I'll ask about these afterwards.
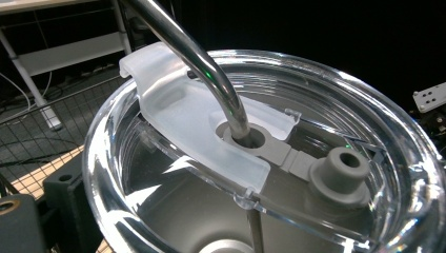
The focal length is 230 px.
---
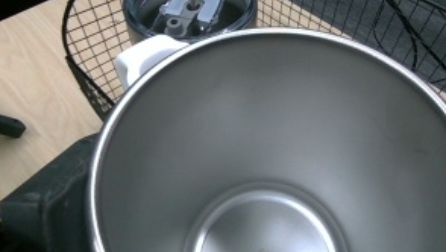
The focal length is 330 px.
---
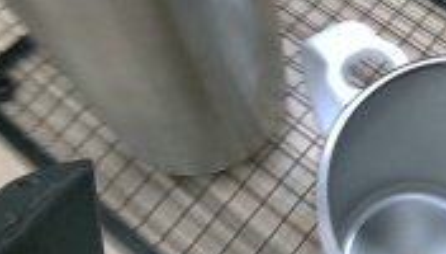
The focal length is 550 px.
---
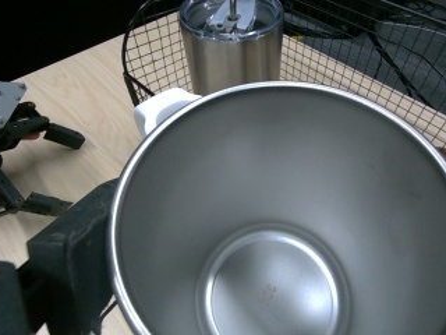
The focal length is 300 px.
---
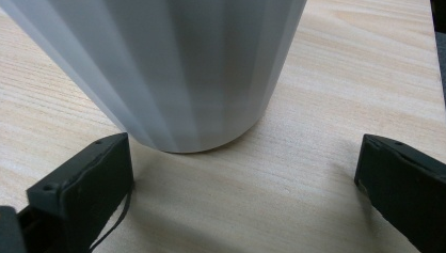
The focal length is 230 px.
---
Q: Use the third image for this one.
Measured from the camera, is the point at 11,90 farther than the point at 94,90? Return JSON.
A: {"value": true}
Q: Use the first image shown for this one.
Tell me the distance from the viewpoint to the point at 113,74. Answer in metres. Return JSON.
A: {"value_m": 2.17}
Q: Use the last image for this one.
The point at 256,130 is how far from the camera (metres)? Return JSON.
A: {"value_m": 0.11}
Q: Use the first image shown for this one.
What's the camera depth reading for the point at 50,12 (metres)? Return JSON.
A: {"value_m": 1.59}
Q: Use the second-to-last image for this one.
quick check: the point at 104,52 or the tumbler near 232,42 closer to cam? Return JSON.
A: {"value": "tumbler near 232,42"}
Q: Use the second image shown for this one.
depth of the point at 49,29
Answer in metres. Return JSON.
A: {"value_m": 0.47}
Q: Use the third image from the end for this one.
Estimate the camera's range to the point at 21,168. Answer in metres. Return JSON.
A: {"value_m": 0.29}
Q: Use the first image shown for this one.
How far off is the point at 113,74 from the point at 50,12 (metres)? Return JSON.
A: {"value_m": 0.67}
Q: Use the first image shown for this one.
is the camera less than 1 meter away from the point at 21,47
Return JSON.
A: {"value": false}
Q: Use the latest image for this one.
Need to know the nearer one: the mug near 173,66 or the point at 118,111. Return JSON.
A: {"value": "mug near 173,66"}
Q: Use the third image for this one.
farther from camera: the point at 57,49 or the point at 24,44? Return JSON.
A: {"value": "point at 24,44"}
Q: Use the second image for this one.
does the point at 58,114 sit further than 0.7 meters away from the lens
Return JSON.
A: {"value": false}
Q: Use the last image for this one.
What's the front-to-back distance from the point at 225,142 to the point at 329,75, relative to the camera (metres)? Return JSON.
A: {"value_m": 0.03}
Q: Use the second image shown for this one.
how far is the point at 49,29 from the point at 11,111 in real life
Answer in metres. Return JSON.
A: {"value_m": 0.14}
